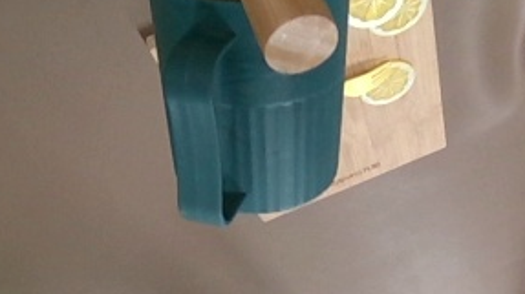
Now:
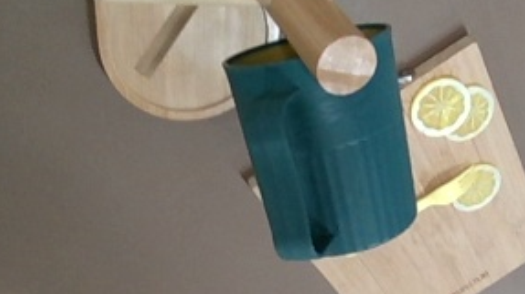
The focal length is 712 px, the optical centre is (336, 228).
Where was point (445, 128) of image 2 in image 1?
[371, 21]
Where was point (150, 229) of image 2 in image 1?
[26, 72]
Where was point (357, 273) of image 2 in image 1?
hidden
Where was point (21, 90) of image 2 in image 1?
out of view
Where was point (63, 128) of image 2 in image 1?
out of view
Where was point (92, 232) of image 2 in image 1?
out of view
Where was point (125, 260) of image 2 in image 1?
out of view
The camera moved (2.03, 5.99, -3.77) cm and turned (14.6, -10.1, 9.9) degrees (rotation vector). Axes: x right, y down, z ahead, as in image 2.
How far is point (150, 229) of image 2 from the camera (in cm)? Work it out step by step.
Same point in image 1: (26, 72)
Lens distortion: small
Corrected for the turn = (26, 72) rotated by (-14.6, 10.1, -9.9) degrees = (164, 300)
Shift in y = 300 - 229 = 71 px
Pixels from centre = 300 - 228 = 72 px
Depth = (focal length * move down - pixels from centre * move ahead) / shift = (712 * 5.99 - 72 * (-3.77)) / 71 = (4264.88 - (-271.44)) / 71 = 4536.32 / 71 = 63.9 cm
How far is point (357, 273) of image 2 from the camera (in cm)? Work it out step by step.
Same point in image 1: hidden, so can't triangulate
Depth: about 75.5 cm
